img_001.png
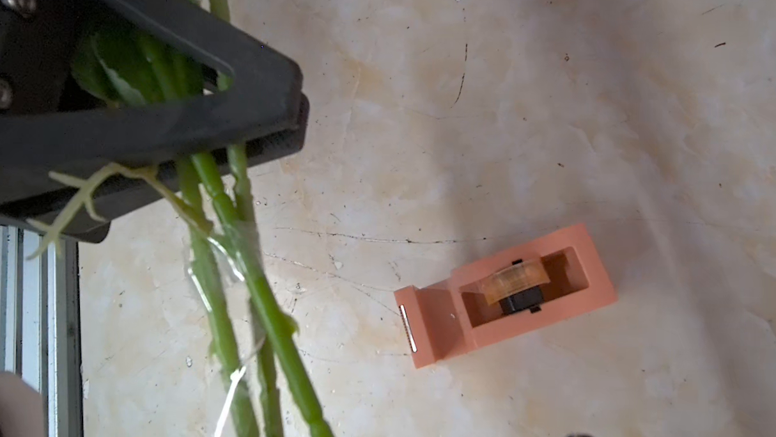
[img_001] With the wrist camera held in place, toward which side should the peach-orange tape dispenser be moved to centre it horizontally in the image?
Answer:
left
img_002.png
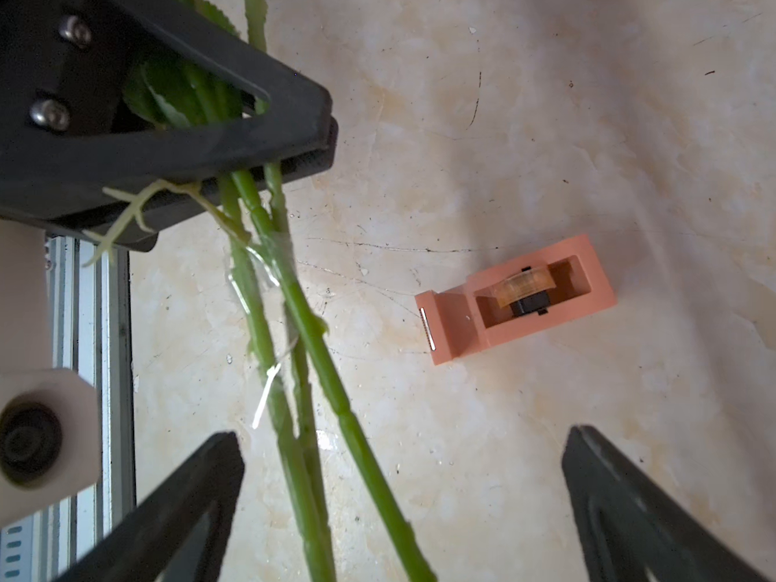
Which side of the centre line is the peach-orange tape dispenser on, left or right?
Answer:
right
